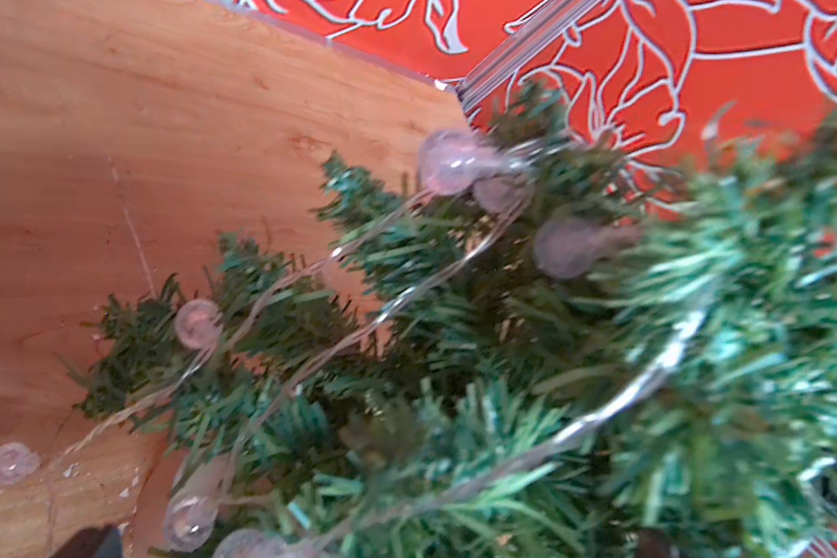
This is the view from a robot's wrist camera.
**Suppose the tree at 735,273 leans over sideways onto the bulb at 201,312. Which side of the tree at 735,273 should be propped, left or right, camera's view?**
left

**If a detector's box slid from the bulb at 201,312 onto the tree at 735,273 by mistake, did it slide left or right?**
right

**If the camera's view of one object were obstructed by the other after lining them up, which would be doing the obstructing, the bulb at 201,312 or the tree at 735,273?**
the tree

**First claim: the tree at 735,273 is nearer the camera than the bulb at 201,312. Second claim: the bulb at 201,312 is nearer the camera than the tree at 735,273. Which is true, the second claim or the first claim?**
the first claim

